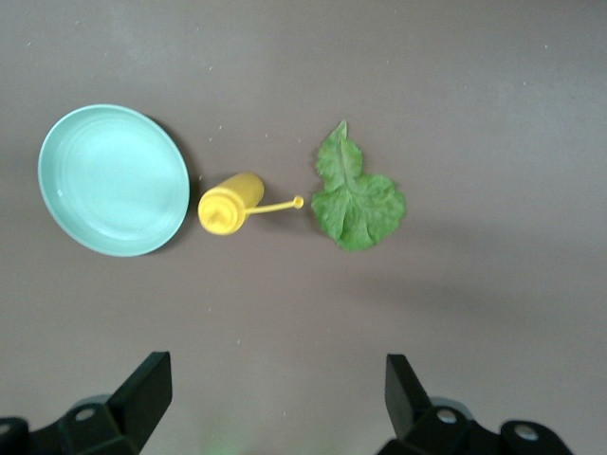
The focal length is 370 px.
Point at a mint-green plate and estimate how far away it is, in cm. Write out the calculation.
Location: (112, 172)
Edges: (56, 123), (170, 237)
Apparent size = √((170 - 56)² + (237 - 123)²) = 161 px
Actual size ≈ 19.8 cm
Depth = focal length · actual size / apparent size = 370 · 19.8 / 161 = 45.5 cm
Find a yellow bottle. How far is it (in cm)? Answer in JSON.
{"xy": [224, 208], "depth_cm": 34.9}
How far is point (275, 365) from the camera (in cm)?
57.3
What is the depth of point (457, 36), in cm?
43.7
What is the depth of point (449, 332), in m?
0.546
